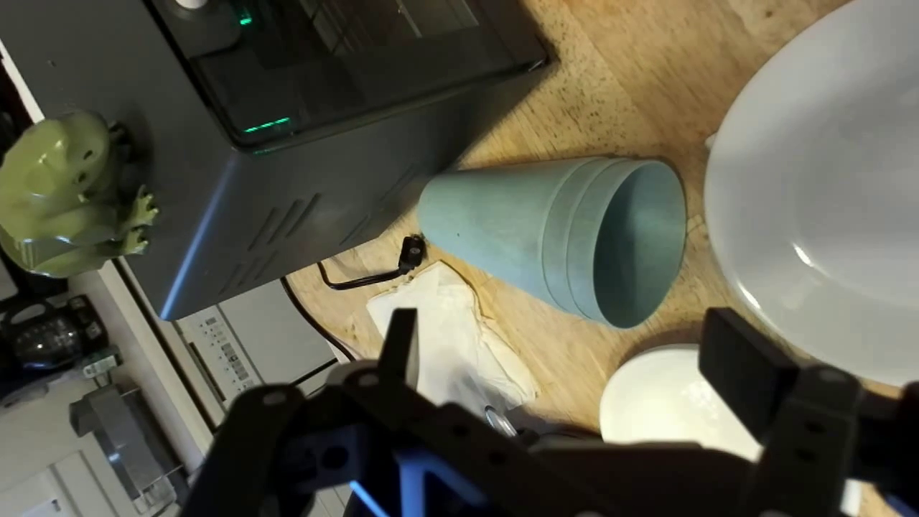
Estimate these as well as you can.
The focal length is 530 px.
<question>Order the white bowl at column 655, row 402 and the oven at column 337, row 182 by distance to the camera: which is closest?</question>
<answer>The oven</answer>
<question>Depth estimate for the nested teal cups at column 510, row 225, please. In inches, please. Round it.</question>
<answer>Approx. 11 in</answer>
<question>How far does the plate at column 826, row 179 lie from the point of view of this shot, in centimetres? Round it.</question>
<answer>Approx. 25 cm</answer>
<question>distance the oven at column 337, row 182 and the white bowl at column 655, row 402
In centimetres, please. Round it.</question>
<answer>Approx. 24 cm</answer>
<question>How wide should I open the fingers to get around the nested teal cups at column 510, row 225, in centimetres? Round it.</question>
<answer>Approx. 8 cm</answer>
